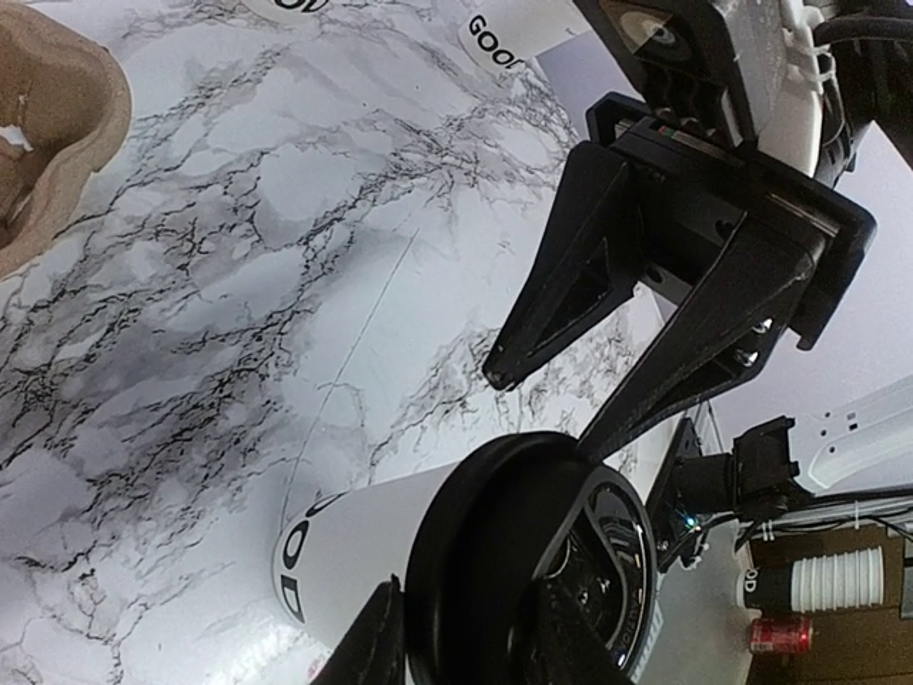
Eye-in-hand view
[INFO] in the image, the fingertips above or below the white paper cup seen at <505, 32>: Below.
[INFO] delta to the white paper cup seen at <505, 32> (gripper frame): 0.032 meters to the right / 0.191 meters up / 0.373 meters forward.
